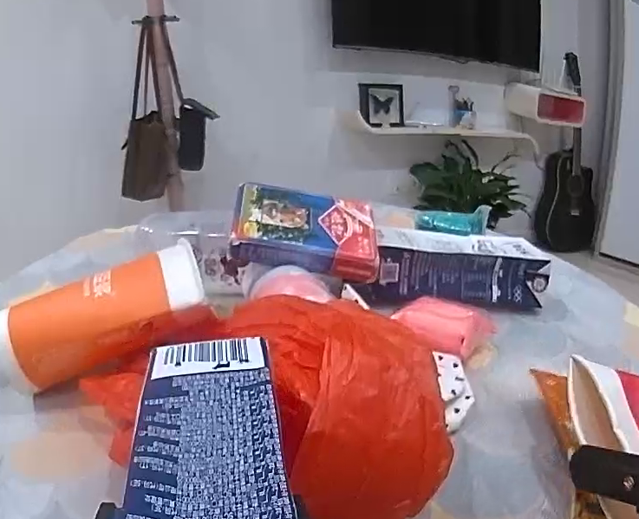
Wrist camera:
Input: Estimate the distance between the camera and point [629, 457]. (in inches) Digits only.
Output: 6.6
Input: What is the direct line distance between point [319, 401] and point [629, 457] (inches)? Digits only.
Output: 4.8
Input: Please verify whether the lens is less than 9 inches from point [171, 431].
Output: yes
Input: How far back from the lens is point [270, 314] (inches)? Digits only.
Output: 8.1
Input: How much distance separates the camera from point [55, 100] (inches)? Digits only.
Output: 59.9
Input: Work out how far point [554, 166] is from the camera's viewpoint. (in inches) Digits only.
Output: 98.4
Input: What's the distance from my viewpoint to point [270, 119] (inches)? Digits only.
Output: 73.3
